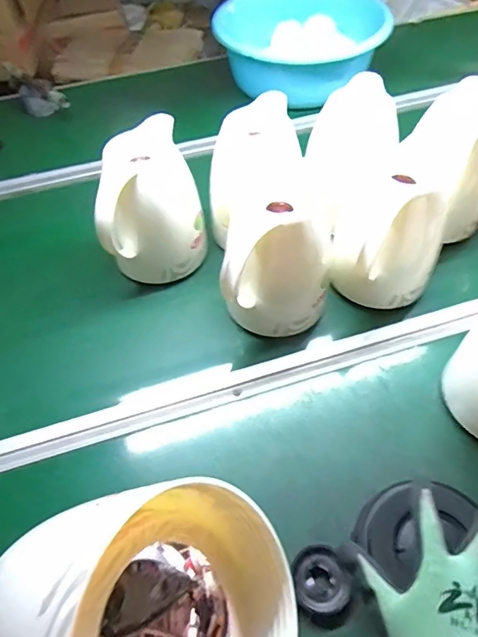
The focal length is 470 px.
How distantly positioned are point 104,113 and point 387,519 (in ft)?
3.168

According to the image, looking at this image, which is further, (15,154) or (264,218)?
(15,154)

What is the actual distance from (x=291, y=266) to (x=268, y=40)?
0.820 metres

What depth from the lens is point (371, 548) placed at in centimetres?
49.6

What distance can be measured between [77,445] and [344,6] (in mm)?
1148

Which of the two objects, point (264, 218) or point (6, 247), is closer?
point (264, 218)

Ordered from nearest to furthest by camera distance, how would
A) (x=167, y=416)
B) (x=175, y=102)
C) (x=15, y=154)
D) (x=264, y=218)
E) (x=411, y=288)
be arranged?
(x=264, y=218) < (x=167, y=416) < (x=411, y=288) < (x=15, y=154) < (x=175, y=102)

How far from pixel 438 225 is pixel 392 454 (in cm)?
31.6

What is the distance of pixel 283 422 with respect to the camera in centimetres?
63.2

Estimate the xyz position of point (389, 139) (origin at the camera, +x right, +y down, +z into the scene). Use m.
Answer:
(0.213, -0.254, 0.662)

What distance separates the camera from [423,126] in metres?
0.680

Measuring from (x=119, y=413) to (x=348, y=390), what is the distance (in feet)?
1.034

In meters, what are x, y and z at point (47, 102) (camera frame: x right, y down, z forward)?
(-0.410, -0.463, 0.998)

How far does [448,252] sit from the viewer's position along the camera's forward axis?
0.845 meters

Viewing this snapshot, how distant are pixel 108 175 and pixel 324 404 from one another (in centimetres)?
42.2

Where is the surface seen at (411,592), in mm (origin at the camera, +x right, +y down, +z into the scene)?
(139, 220, 377)

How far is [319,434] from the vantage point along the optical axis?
0.619m

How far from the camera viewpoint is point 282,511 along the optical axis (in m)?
0.575

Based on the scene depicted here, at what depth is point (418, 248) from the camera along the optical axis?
2.135 feet

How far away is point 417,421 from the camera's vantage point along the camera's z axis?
2.022 feet

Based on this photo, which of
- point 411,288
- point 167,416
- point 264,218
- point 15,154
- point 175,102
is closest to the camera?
point 264,218

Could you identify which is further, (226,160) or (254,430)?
(226,160)

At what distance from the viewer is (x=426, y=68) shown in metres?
1.214
